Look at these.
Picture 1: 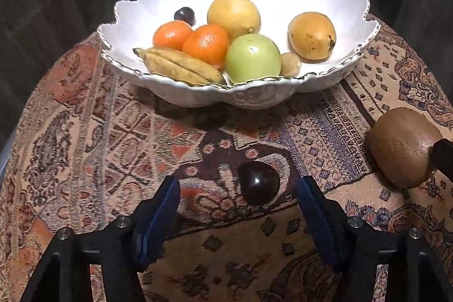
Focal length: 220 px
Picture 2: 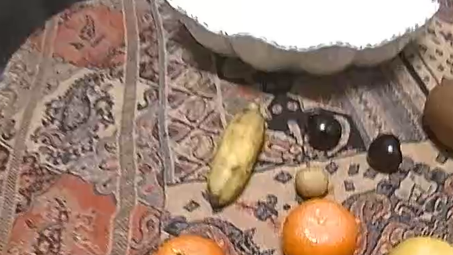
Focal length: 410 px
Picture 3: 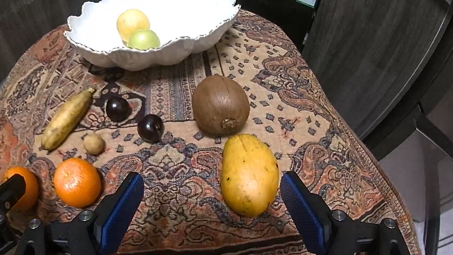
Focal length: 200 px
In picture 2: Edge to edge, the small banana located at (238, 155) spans 31mm.
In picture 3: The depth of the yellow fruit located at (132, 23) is 262mm.
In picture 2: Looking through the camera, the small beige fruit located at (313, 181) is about 269mm away.
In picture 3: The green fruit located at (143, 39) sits 241mm from the camera.
